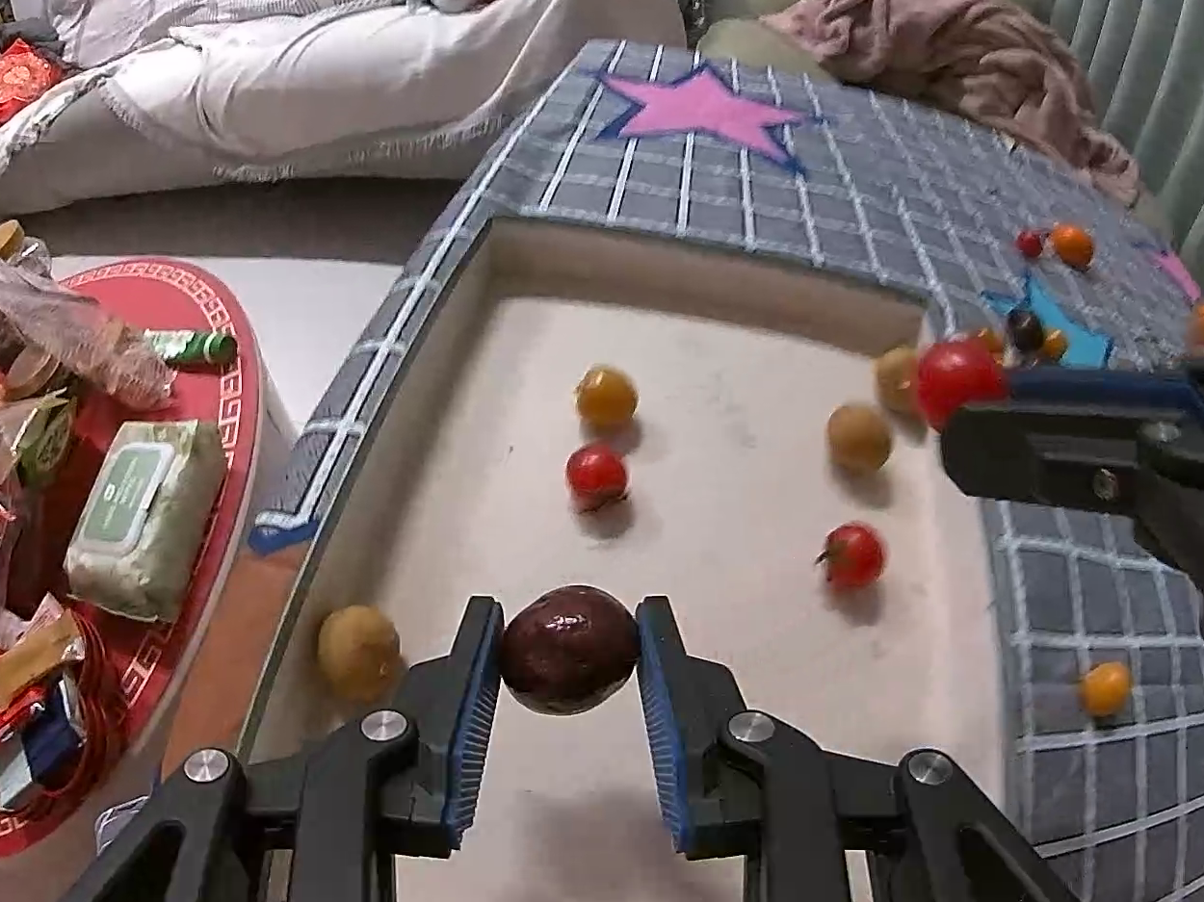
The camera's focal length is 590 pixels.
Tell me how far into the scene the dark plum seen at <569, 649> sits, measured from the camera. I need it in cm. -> 10 cm
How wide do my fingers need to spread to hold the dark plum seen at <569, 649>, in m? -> 0.03 m
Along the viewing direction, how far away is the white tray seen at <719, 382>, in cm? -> 23 cm
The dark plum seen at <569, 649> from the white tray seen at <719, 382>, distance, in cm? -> 16 cm
